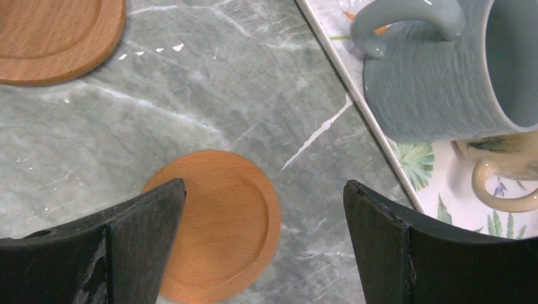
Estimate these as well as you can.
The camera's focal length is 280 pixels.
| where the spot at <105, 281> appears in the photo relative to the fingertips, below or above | below |
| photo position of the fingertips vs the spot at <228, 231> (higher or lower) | higher |
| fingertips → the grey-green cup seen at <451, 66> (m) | 0.129 |
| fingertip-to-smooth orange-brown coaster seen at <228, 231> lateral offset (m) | left 0.021 |
